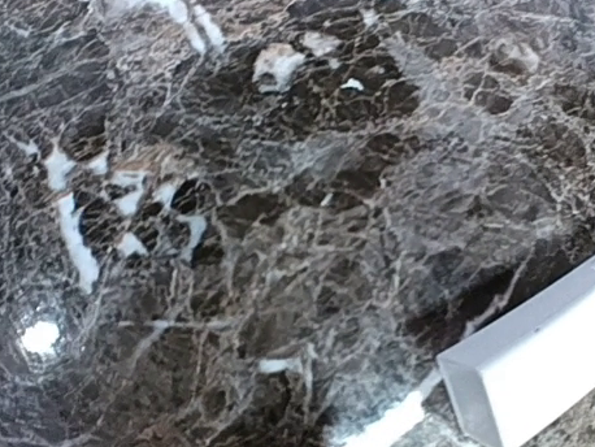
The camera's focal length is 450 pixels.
From the viewpoint of this photo, the spot at pixel (47, 96) is 10.8 cm away.
The camera sees the spot at pixel (289, 308) at a depth of 11.5 cm.
The z-distance from the camera to the spot at pixel (122, 143) is 11.1 cm.
The spot at pixel (198, 276) and the spot at pixel (289, 308) are 2.5 cm apart.
The distance from the camera to the spot at pixel (451, 421) is 12.1 cm.
